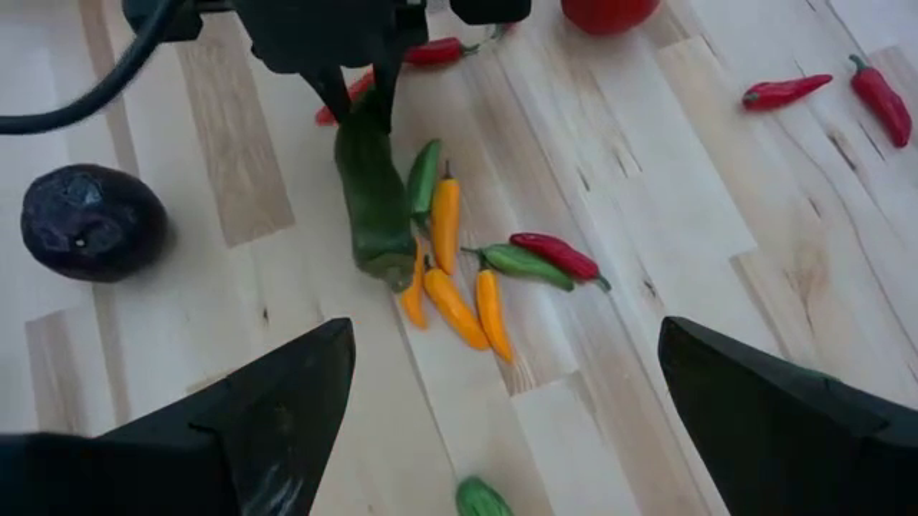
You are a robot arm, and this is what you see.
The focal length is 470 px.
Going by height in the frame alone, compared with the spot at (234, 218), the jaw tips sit lower.
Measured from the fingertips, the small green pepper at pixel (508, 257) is 16.9 cm away.
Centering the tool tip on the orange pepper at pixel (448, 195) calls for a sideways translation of 2.1 cm to the left.
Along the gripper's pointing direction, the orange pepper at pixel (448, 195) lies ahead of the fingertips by 18.6 cm.
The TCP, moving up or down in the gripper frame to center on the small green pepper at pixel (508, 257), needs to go 4.0 cm down.
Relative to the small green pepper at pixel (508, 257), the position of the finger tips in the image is lower.
